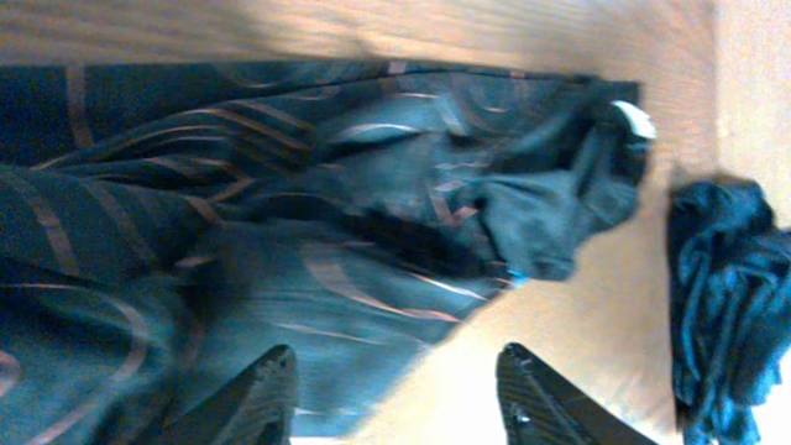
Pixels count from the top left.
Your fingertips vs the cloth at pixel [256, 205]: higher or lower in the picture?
In the picture, the fingertips appear lower than the cloth at pixel [256, 205].

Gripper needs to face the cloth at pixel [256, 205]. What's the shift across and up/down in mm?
It needs 49 mm left and 15 mm up.

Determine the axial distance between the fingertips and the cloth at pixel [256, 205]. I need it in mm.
59 mm or so.

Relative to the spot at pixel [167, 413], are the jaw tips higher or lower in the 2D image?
In the 2D image, the jaw tips appear higher than the spot at pixel [167, 413].

